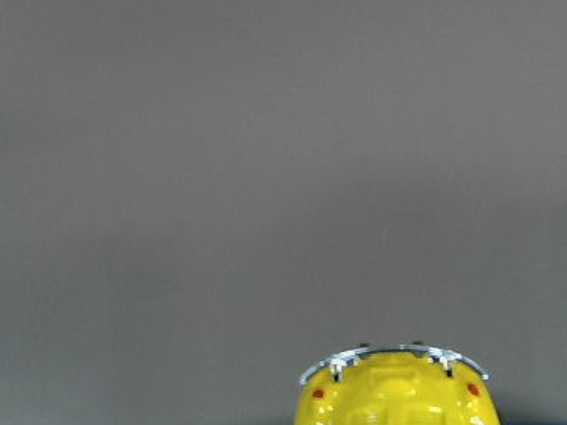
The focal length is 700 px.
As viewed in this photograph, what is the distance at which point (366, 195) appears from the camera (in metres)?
0.395

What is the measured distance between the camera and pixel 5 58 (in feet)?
1.420

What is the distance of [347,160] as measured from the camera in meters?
0.399

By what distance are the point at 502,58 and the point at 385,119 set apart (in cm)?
7.6

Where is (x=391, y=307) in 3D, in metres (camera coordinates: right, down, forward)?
(0.060, 0.053, 0.386)

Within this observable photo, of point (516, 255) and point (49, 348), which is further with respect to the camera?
point (49, 348)

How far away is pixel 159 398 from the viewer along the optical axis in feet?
1.299

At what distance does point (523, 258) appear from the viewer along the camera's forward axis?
0.380m

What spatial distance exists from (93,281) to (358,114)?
0.179m

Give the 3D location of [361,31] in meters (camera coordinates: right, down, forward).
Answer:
(0.046, -0.106, 0.408)

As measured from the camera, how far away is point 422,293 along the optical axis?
1.263ft

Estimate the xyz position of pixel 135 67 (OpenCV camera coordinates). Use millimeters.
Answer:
(-87, -85, 422)

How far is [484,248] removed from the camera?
38.4 cm

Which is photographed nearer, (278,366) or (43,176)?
(278,366)

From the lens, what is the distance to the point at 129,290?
1.332 ft

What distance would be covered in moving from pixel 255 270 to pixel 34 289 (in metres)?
0.128

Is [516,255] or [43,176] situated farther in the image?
[43,176]

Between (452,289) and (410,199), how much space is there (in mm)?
56

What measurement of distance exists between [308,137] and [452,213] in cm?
9.3

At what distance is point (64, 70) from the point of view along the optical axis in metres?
0.427

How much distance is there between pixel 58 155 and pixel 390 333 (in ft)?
0.715
